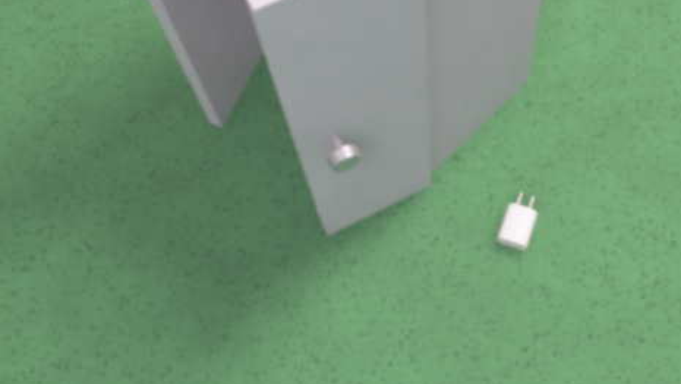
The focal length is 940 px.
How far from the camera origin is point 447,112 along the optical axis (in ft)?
2.873

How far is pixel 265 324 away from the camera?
93.0 centimetres

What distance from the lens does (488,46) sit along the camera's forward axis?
0.835 m

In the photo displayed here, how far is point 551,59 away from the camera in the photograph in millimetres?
1007
